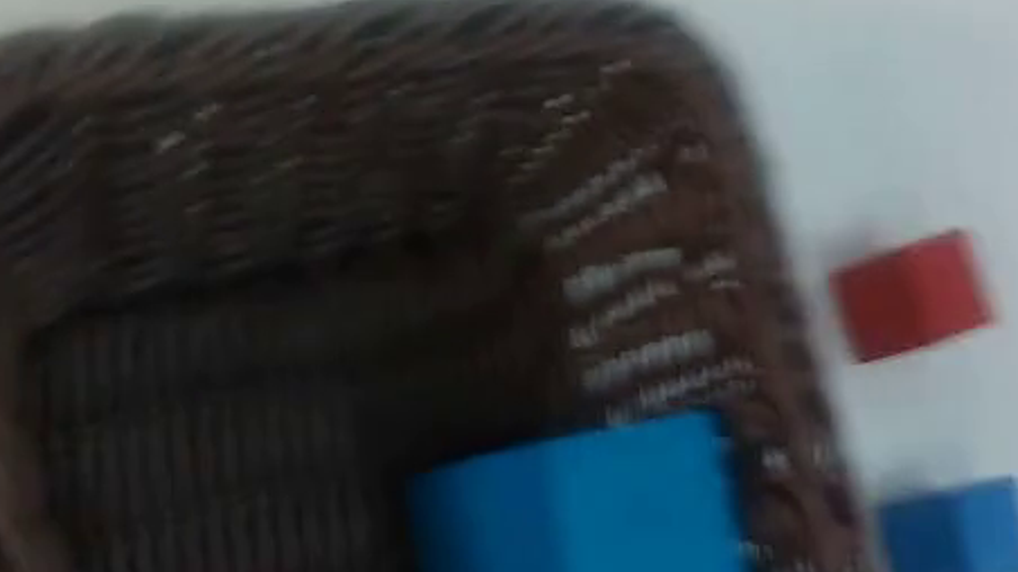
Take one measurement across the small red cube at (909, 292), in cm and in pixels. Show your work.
Physical span ≈ 2.5 cm
Edge pixels: (896, 250), (926, 342)
Span in pixels = √((926 - 896)² + (342 - 250)²) = 97 px
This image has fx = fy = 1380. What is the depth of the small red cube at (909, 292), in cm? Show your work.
Distance from the camera = focal length × physical span / span in pixels = 1380 × 2.5 / 97 = 35.6 cm
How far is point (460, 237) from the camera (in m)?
0.33
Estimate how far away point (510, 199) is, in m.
0.33
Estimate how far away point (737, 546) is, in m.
0.29
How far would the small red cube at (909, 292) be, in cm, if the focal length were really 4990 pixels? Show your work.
Distance from the camera = focal length × physical span / span in pixels = 4990 × 2.5 / 97 = 128.6 cm
